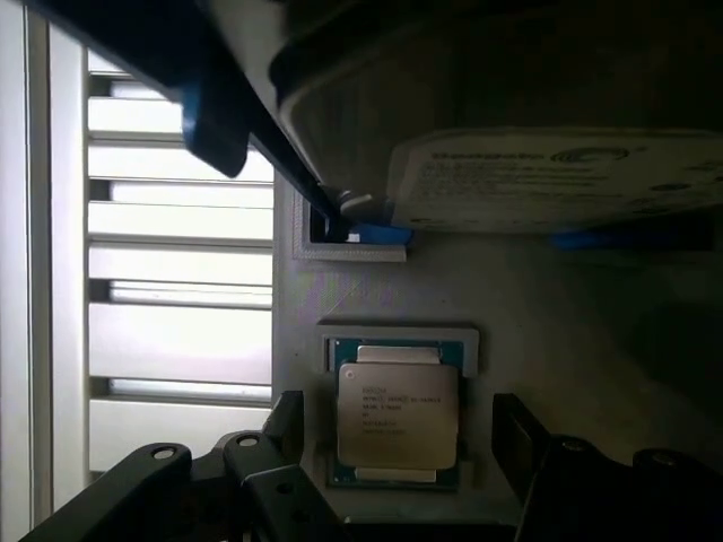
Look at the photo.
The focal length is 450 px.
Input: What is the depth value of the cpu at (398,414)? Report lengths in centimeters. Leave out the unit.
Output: 15.5
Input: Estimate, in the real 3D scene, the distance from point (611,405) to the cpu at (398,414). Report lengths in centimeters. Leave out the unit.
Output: 8.1
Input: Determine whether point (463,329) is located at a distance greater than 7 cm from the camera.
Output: Yes
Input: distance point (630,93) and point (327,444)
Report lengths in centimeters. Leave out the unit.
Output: 15.6
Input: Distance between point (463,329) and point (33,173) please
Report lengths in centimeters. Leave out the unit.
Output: 17.7
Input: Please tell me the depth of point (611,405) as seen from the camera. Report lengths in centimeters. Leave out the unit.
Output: 16.5
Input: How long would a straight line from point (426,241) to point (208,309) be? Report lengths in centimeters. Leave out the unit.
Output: 8.9
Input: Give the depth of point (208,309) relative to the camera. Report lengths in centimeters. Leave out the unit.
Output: 17.6
